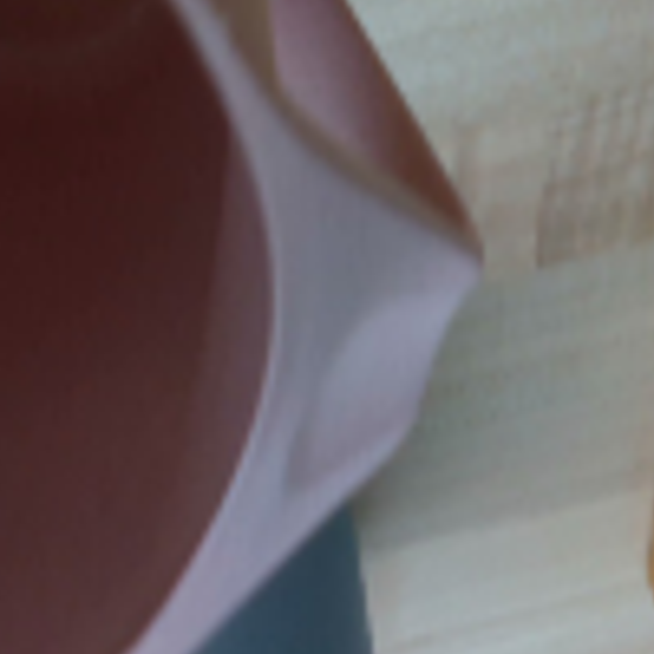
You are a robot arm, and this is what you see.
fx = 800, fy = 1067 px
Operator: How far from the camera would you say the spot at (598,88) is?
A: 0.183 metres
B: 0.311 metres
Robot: A
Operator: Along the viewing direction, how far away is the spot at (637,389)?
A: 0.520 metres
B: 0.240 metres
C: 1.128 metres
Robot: B
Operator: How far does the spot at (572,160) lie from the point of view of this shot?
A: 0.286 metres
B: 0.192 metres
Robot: B
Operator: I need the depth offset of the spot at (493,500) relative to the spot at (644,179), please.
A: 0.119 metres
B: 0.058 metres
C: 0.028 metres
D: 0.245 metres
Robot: B
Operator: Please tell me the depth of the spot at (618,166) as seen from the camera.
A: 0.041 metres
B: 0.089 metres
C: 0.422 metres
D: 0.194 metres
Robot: D
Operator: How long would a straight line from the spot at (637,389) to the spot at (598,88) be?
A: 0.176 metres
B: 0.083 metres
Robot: B
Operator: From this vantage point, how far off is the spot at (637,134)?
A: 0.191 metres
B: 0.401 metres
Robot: A
